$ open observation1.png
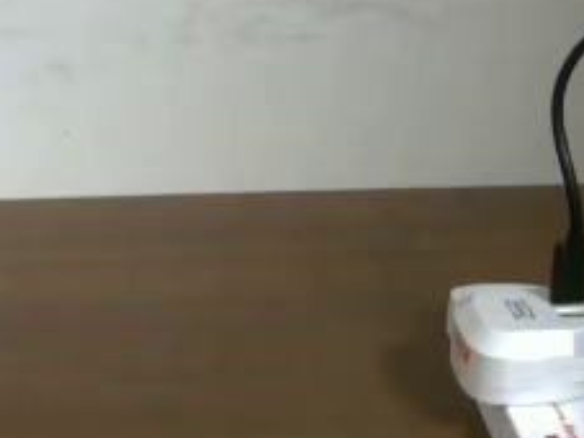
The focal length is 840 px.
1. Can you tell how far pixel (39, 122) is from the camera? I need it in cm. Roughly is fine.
60
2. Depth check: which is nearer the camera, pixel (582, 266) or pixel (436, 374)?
pixel (582, 266)
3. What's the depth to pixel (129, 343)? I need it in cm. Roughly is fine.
45
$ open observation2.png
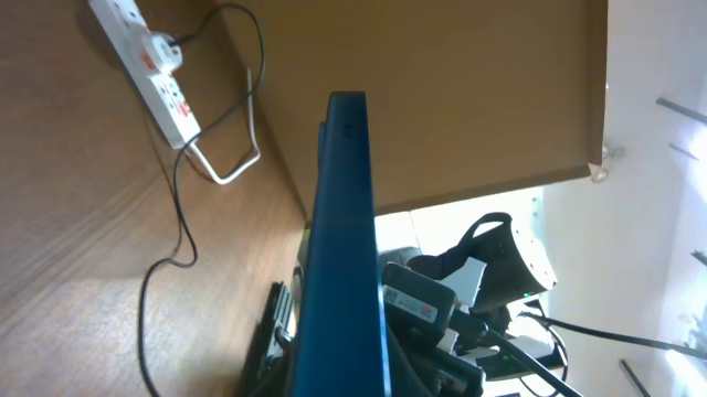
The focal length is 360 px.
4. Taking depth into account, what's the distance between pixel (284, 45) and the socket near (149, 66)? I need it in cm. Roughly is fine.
44
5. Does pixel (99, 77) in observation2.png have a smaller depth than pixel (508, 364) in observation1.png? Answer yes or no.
No
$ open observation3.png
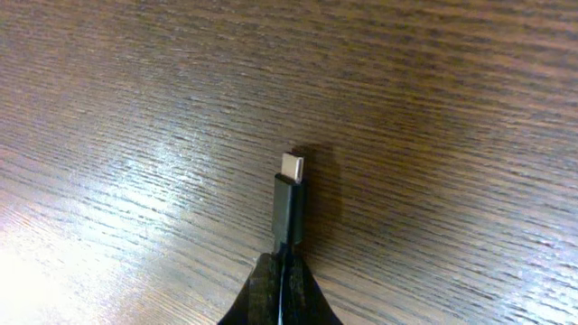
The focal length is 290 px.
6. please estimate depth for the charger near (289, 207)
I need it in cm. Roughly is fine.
8
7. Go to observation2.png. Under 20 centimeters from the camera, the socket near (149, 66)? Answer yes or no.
No
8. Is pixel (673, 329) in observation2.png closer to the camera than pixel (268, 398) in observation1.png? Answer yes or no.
No
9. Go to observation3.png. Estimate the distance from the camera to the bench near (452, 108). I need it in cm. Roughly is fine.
7
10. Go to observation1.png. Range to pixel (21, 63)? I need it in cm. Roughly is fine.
59
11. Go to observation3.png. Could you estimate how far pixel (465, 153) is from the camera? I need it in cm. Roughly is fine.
7
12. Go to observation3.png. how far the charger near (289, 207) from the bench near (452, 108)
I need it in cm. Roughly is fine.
5
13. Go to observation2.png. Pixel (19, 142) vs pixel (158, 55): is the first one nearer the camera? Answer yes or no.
Yes
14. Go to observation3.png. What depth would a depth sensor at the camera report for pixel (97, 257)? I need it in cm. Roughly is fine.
15
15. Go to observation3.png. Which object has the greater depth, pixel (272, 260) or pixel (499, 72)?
pixel (272, 260)
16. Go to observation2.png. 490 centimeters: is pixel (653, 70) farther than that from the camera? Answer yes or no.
No
